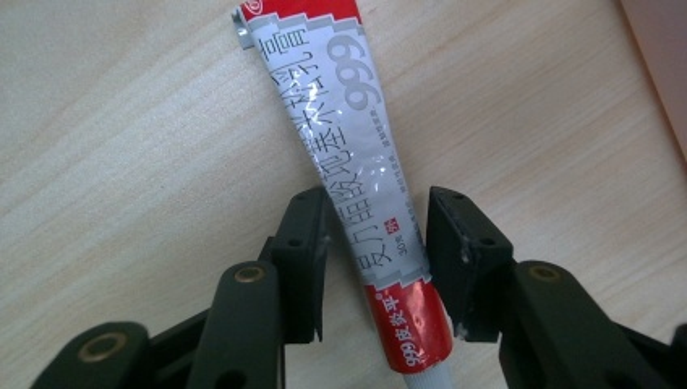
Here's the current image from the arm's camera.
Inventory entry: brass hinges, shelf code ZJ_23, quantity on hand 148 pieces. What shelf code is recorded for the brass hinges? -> ZJ_23
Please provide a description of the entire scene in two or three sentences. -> A red and white tube with printed text lies on a pale wood-grain surface, positioned between two black gripper fingers. The fingers extend inward from the lower left and lower right of the view. Part of a pinkish object is visible at the right edge.
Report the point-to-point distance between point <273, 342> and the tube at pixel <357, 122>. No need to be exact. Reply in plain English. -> The straight-line distance between point <273, 342> and the tube at pixel <357, 122> is 5 cm.
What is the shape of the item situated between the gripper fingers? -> A long, narrow tube
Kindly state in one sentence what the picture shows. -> The picture shows a black two-fingered gripper positioned around a red and white tube on a light wood-grain surface.
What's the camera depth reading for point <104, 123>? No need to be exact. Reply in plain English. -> The range from the camera to point <104, 123> is 10 cm.
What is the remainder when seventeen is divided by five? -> The remainder is two.
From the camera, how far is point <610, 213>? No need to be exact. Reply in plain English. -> Seen from the camera, point <610, 213> lies at a depth of 12 cm.
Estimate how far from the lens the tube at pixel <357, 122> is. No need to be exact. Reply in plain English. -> In camera coordinates, the tube at pixel <357, 122> has a depth of 8 cm.
